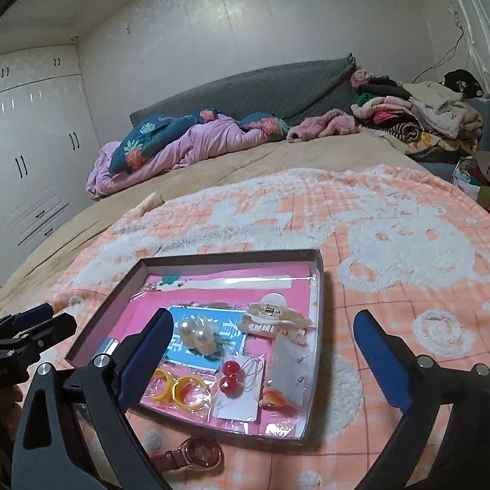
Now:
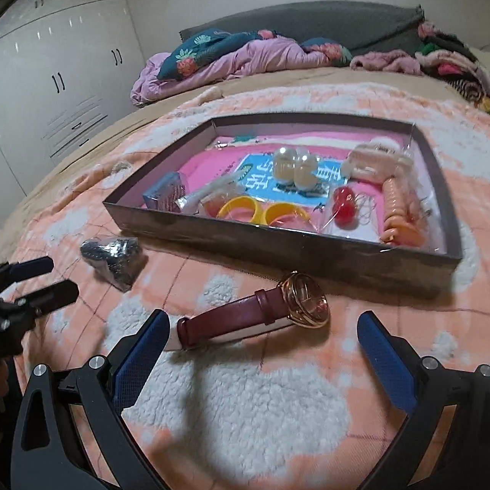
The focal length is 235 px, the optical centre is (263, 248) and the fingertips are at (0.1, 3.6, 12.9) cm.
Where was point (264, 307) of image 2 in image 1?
[171, 461]
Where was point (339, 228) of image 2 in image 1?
[227, 397]
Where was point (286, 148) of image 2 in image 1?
[188, 322]
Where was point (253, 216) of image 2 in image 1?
[166, 388]
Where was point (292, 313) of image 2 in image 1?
[189, 464]
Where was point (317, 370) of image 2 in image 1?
[218, 489]
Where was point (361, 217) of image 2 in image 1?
[245, 385]
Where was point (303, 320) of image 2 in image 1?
[197, 467]
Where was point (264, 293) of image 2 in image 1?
[170, 453]
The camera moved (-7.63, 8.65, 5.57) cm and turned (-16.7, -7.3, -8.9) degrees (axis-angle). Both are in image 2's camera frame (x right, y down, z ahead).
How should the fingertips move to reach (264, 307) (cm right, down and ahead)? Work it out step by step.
Match in image 1: (171, 461)
Lens distortion: too large to triangulate
Depth: about 11.1 cm
Right of the camera = (x - centre x) * depth / focal length = (264 - 263) * 11.1 / 235 = 0.0 cm
Down from the camera = (y - centre y) * depth / focal length = (307 - 248) * 11.1 / 235 = 2.8 cm
Offset = (right, down, depth) - fingertips = (0.0, 2.8, 11.1) - (0.1, 3.6, 12.9) = (-0.1, -0.8, -1.8) cm
If I closed now, would that point be between the fingertips? maybe
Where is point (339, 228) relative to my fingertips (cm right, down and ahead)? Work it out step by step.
Match in image 1: (227, 397)
Lens distortion: too large to triangulate
Depth: about 15.8 cm
Right of the camera: about 5.3 cm
Down from the camera: about -1.4 cm
Offset = (right, down, depth) - fingertips = (5.3, -1.4, 15.8) - (0.1, 3.6, 12.9) = (5.2, -5.0, 2.9) cm
If I closed now, would that point be between the fingertips? no
